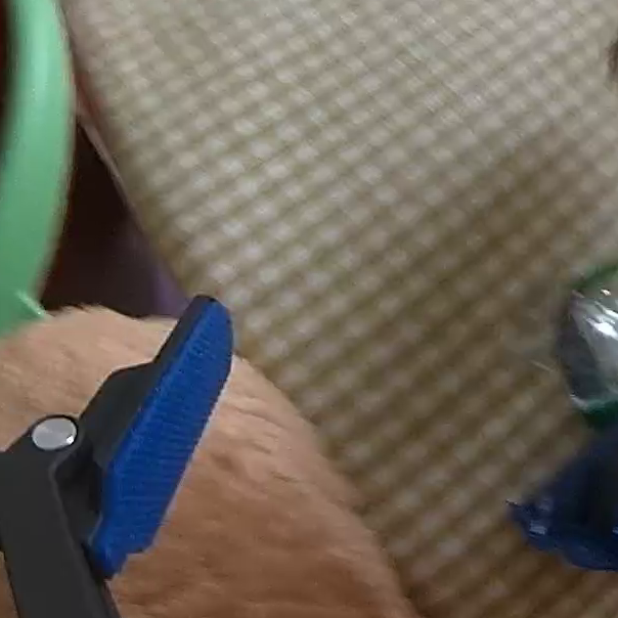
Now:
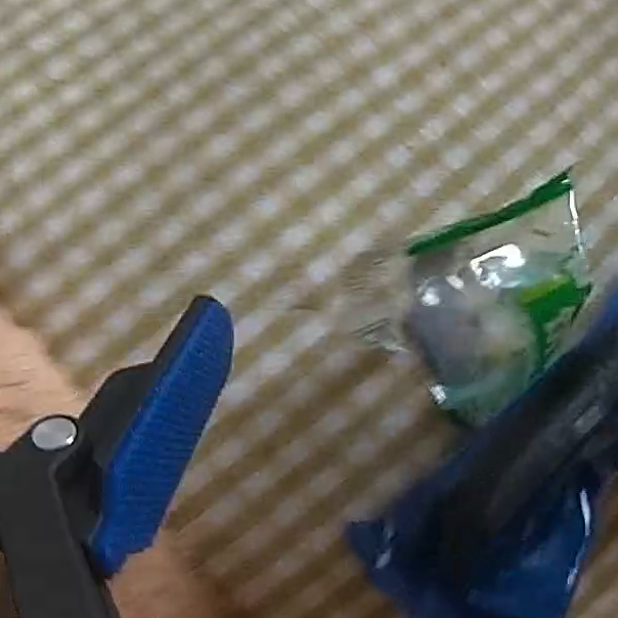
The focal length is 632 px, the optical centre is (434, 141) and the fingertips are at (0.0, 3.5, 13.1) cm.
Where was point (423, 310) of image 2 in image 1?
[563, 339]
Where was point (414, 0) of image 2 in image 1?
[547, 102]
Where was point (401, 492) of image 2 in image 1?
[547, 481]
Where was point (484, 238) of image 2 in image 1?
[604, 283]
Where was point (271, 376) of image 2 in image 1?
[447, 391]
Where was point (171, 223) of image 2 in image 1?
[367, 273]
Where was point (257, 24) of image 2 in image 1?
[426, 120]
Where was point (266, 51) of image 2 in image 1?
[435, 141]
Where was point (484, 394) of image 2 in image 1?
[612, 400]
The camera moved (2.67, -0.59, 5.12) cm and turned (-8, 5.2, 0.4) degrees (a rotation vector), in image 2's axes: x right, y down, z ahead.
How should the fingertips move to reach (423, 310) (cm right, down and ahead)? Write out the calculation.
In image 1: (563, 339)
Lens distortion: too large to triangulate
Depth by eye ≈ 14.7 cm
Right of the camera = (x - centre x) × depth / focal length = (423 - 434) × 14.7 / 632 = -0.3 cm
Down from the camera = (y - centre y) × depth / focal length = (310 - 141) × 14.7 / 632 = 3.9 cm
Offset = (right, down, depth) - fingertips = (-0.3, 3.9, 14.7) - (0.0, 3.5, 13.1) = (-0.3, 0.4, 1.6) cm
Between the fingers? maybe
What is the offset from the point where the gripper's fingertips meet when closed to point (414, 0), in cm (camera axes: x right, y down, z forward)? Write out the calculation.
In image 1: (547, 102)
Lens distortion: small
Corrected for the turn = (547, 102) rotated by (8, -5.2, -0.4) degrees = (489, 12)
Shift in x = 489 - 414 = 75 px
Pixels from centre = 489 - 434 = 55 px
Depth = (focal length × move right - pixels from centre × move ahead) / shift = (632 × 2.67 - 55 × 5.12) / 75 = (1687.44 - 281.6) / 75 = 1405.84 / 75 = 18.7 cm
Right of the camera = (x - centre x) × depth / focal length = (414 - 434) × 18.7 / 632 = -0.6 cm
Down from the camera = (y - centre y) × depth / focal length = (0 - 141) × 18.7 / 632 = -4.2 cm
Offset = (right, down, depth) - fingertips = (-0.6, -4.2, 18.7) - (0.0, 3.5, 13.1) = (-0.6, -7.7, 5.6) cm
Between the fingers? no
